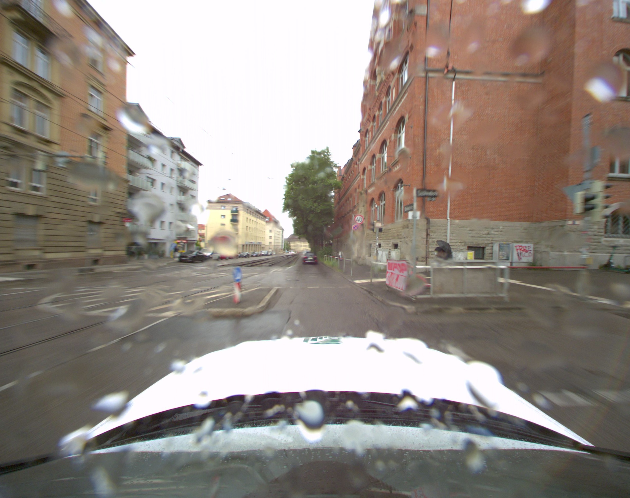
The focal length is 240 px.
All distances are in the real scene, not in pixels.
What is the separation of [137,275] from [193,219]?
28.5 meters

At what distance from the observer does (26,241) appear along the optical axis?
14.9m

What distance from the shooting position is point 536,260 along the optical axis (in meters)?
13.6

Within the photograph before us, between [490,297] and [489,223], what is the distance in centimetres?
924

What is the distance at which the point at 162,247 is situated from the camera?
35089mm

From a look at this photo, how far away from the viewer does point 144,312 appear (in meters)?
5.71

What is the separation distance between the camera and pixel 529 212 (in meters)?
14.2

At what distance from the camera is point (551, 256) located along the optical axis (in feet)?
42.6

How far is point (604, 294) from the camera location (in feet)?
23.3

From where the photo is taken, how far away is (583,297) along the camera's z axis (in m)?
6.56

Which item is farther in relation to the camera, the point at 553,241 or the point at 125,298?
the point at 553,241

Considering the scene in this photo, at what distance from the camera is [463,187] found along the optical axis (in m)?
14.0

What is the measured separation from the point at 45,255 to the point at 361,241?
2617 cm

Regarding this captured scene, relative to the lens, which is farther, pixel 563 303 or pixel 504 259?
pixel 504 259

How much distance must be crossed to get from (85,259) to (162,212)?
1703cm

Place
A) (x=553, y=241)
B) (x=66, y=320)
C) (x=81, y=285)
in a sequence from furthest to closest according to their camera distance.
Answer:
(x=553, y=241)
(x=81, y=285)
(x=66, y=320)

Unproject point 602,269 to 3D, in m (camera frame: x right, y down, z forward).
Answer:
(14.62, 1.12, 12.18)

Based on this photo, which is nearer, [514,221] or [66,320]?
[66,320]

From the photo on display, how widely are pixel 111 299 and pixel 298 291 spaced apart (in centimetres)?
565

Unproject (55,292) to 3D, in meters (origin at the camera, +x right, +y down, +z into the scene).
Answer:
(-9.03, 1.53, 8.07)

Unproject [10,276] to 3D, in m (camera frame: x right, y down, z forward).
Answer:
(-16.57, 1.53, 12.62)

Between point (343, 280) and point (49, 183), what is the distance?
20.6 metres

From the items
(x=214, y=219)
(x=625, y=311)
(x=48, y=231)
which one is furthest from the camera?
(x=214, y=219)
